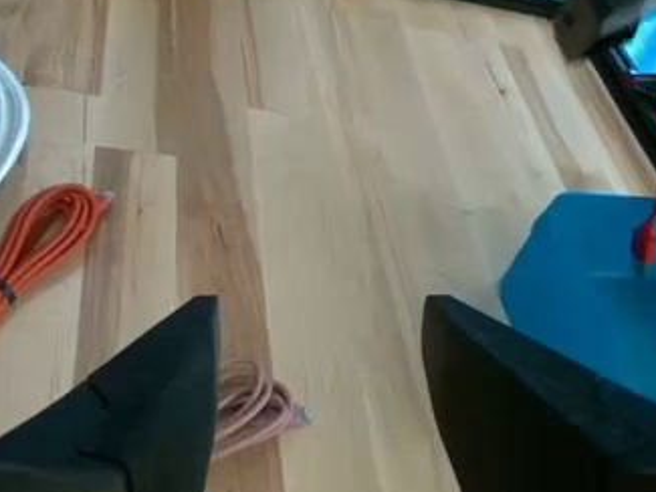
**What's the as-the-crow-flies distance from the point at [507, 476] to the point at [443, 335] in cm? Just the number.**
2.2

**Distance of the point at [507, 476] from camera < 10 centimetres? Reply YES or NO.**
YES

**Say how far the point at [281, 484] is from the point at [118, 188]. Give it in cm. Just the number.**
16.6

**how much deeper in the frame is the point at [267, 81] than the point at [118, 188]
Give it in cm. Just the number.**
9.0

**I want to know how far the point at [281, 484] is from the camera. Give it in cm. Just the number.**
27.5

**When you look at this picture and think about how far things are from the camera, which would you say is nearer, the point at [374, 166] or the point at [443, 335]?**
point at [443, 335]

